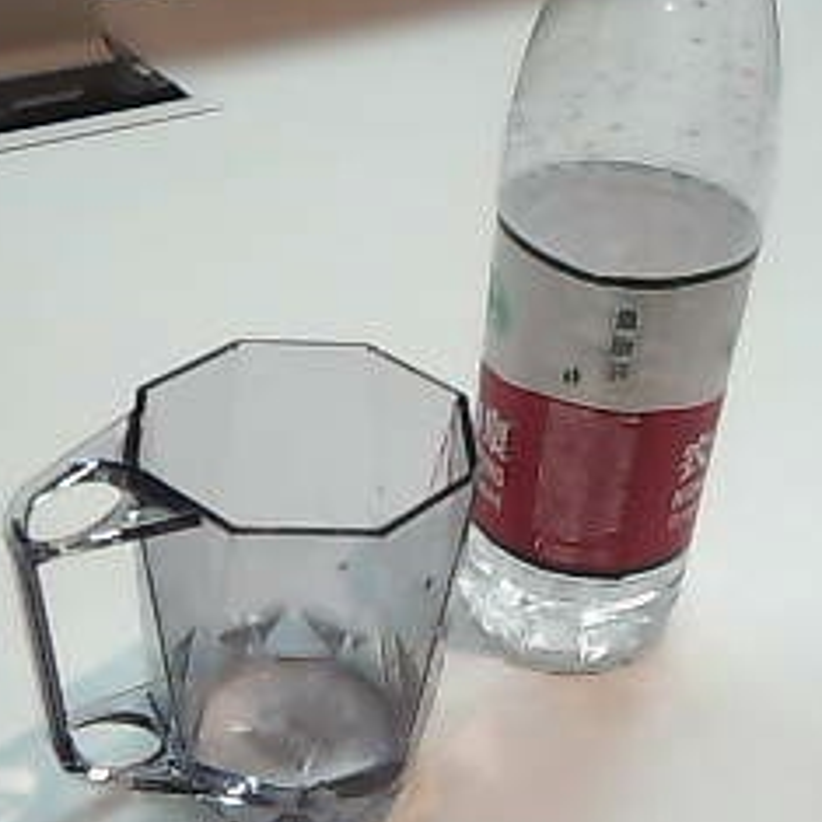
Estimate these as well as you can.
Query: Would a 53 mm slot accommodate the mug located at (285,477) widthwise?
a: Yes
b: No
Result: b
